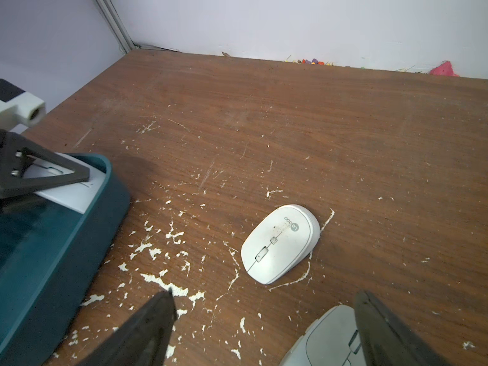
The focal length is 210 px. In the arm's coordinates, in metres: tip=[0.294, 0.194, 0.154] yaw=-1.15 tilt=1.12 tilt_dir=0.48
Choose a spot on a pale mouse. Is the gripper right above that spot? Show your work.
Pale mouse: pixel (70, 193)
Spot straight below the gripper: (278, 336)
Gap right in the picture ≈ -0.236 m
Gap up in the picture ≈ 0.126 m
Picture right, in the arm's axes = (cos(yaw), sin(yaw)) = (cos(-1.15), sin(-1.15)) = (0.408, -0.913)
Picture up, in the arm's axes = (-sin(yaw), cos(yaw)) = (0.913, 0.408)
Move = gap right × picture right + gap up × picture up = -0.236 × (0.408, -0.913) + 0.126 × (0.913, 0.408) = (0.019, 0.267) m
Goal = tip + move = (0.294, 0.194) + (0.019, 0.267) = (0.313, 0.461) m
Distance to move = √(0.019² + 0.267²) = 0.268 m
Lined up (within 0.02 m)? 0.268 ≥ 0.02, so no
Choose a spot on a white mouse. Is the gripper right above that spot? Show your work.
White mouse: pixel (279, 244)
Spot straight below the gripper: (278, 336)
Gap right in the picture ≈ 0.006 m
Gap up in the picture ≈ 0.079 m
Picture right, in the arm's axes = (cos(yaw), sin(yaw)) = (cos(-1.15), sin(-1.15)) = (0.408, -0.913)
Picture up, in the arm's axes = (-sin(yaw), cos(yaw)) = (0.913, 0.408)
Move = gap right × picture right + gap up × picture up = 0.006 × (0.408, -0.913) + 0.079 × (0.913, 0.408) = (0.075, 0.027) m
Goal = tip + move = (0.294, 0.194) + (0.075, 0.027) = (0.369, 0.221) m
Distance to move = √(0.075² + 0.027²) = 0.080 m
Lined up (within 0.02 m)? 0.080 ≥ 0.02, so no
